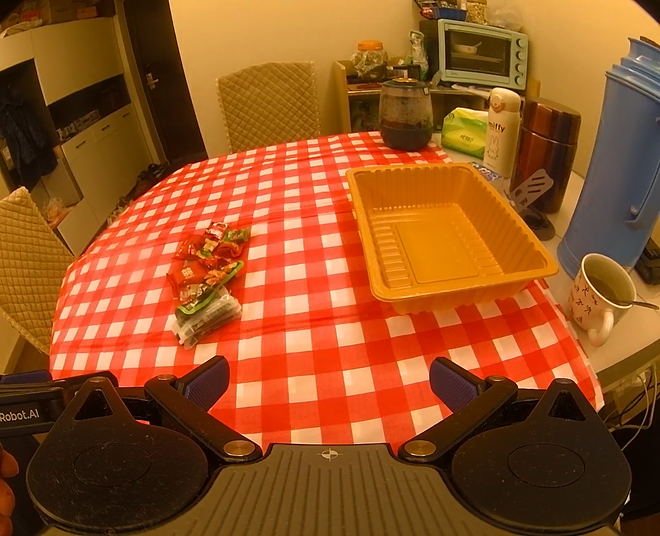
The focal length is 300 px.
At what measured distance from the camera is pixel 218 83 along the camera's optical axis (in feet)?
3.475

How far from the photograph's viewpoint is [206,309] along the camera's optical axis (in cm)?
35.1

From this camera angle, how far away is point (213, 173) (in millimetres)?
698

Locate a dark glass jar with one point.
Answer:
[406,113]

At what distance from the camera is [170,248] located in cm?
48.7

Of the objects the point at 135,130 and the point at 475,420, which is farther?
the point at 135,130

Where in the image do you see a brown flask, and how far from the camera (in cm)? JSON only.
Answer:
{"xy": [548, 152], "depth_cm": 38.4}

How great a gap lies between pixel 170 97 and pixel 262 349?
333.2cm

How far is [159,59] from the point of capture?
7.063ft

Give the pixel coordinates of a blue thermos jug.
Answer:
(614, 164)

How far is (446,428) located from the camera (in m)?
0.064

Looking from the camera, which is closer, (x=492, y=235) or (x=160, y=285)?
(x=492, y=235)

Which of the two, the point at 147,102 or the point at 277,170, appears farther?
the point at 147,102

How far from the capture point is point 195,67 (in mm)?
1156

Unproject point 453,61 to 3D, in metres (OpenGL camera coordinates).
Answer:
(0.530, 0.948, -0.977)

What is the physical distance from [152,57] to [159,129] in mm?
854

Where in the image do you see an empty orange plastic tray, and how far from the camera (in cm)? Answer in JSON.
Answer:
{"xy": [446, 239], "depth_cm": 42.4}

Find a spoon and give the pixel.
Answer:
[637,303]

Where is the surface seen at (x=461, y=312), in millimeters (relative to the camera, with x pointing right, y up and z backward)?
(153, -32, -331)

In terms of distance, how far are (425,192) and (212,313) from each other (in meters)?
0.374

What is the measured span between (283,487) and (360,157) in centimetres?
68.3

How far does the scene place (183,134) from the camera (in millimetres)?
2786

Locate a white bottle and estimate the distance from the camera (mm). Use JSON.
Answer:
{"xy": [499, 128], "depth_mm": 475}
